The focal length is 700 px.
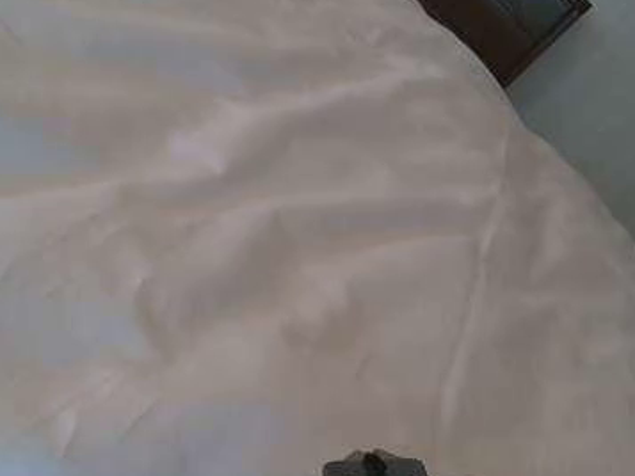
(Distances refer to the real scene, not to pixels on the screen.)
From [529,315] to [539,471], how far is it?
0.196 metres

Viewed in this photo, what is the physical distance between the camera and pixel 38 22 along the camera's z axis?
1.183 ft

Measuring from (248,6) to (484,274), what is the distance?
0.296 m

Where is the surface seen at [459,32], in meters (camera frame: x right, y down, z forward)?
(0.542, -0.775, 2.748)

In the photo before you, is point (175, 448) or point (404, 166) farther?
point (404, 166)

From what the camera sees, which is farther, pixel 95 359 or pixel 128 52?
pixel 128 52

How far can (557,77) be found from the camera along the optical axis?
10.381 feet

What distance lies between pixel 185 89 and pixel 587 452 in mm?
363

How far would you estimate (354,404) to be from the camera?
0.318 meters

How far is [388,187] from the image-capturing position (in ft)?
1.788

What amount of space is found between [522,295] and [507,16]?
2.319 meters

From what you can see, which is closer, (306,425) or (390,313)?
(306,425)

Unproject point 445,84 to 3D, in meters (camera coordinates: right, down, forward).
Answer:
(0.169, -0.201, 0.947)

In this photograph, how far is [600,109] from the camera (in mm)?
3164

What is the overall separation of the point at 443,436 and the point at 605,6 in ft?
10.155

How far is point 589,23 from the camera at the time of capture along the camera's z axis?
3064 millimetres

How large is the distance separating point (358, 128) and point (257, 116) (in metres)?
0.142

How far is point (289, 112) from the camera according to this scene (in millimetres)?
513

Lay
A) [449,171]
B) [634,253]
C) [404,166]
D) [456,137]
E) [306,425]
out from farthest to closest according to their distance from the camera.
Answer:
[634,253] > [456,137] > [449,171] > [404,166] > [306,425]

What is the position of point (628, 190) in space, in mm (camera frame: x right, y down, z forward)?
(1438, -214, 3244)

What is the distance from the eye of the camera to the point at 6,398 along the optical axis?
20.2 centimetres

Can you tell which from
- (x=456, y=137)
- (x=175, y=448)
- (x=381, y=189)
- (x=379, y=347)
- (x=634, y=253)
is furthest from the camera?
(x=634, y=253)

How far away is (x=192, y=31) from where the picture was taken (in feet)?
1.602
